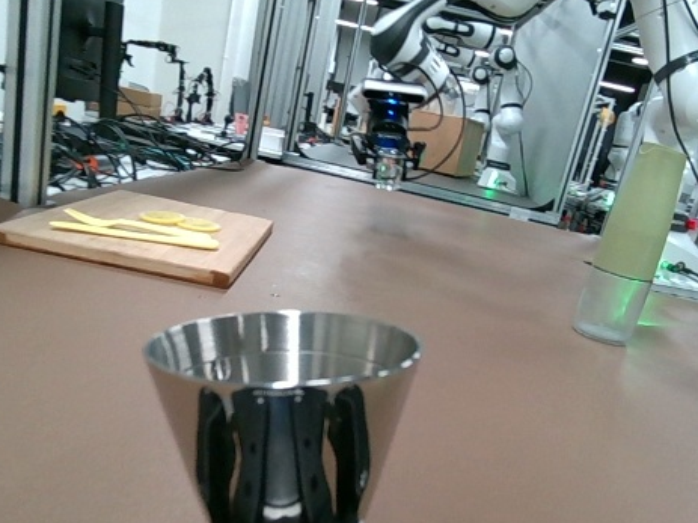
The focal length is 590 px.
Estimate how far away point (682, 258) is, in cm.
113.6
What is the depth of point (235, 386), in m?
0.090
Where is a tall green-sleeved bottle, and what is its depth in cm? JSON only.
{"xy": [638, 222], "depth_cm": 65.8}
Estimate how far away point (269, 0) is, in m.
1.737
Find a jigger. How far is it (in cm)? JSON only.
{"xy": [284, 400], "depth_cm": 9.0}
